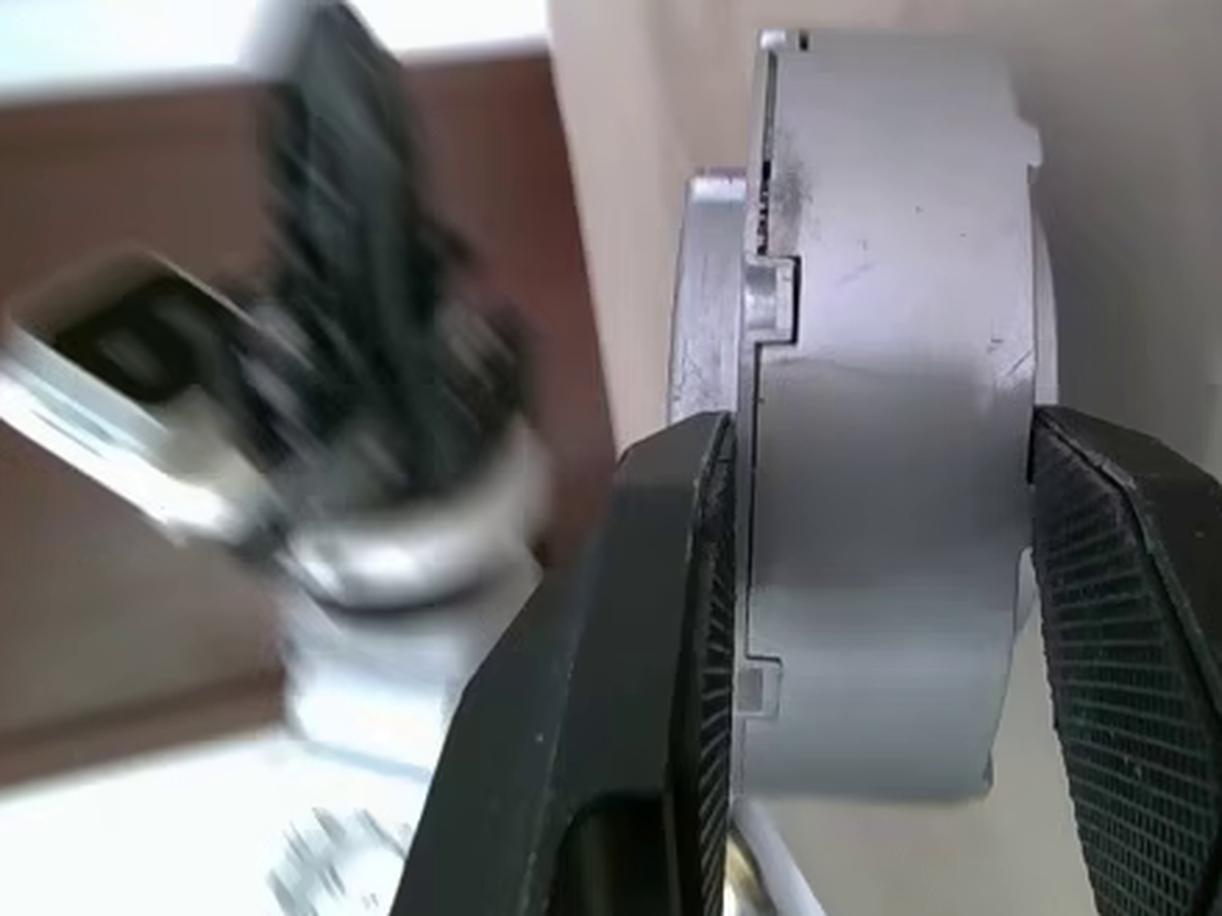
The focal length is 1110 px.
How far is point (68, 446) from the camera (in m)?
0.228
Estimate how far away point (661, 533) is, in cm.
7.4
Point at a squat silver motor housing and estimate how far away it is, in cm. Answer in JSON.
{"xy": [861, 304], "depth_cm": 9.5}
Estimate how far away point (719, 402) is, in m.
0.102
